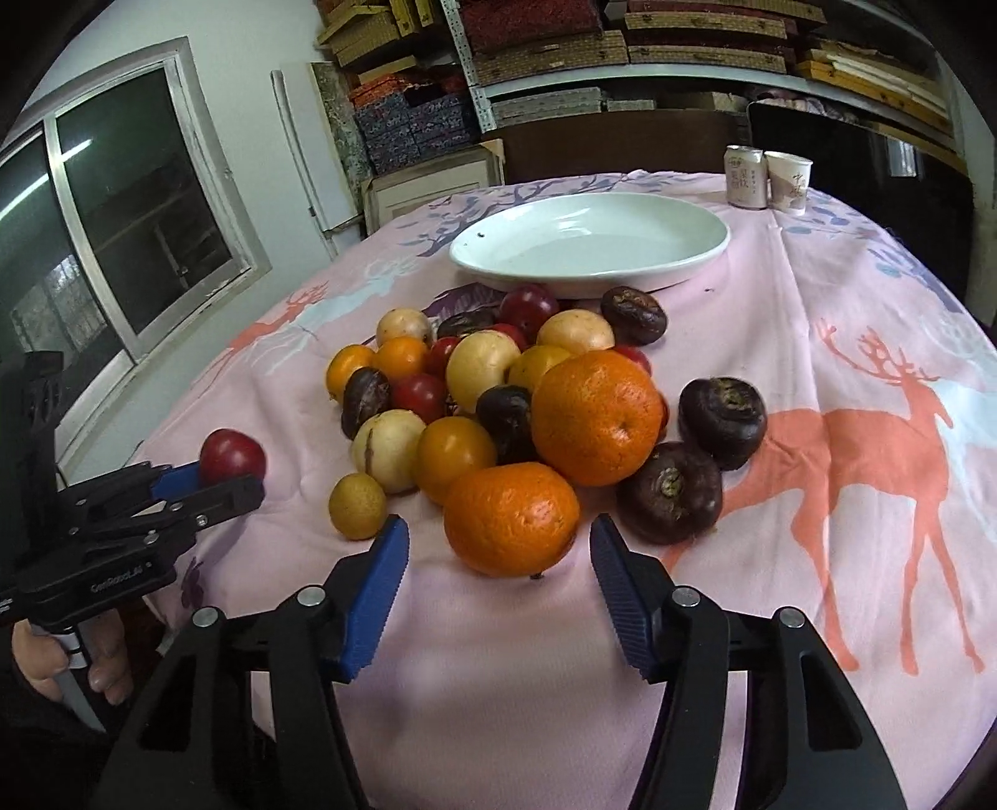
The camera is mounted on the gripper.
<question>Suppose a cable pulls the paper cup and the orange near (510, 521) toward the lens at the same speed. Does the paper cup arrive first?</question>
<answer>No.</answer>
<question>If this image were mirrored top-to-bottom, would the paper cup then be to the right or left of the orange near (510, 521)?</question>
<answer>Right.</answer>
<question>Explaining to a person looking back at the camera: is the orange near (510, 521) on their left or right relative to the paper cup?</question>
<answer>Right.</answer>
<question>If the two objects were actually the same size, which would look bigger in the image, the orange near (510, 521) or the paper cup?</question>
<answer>The orange.</answer>
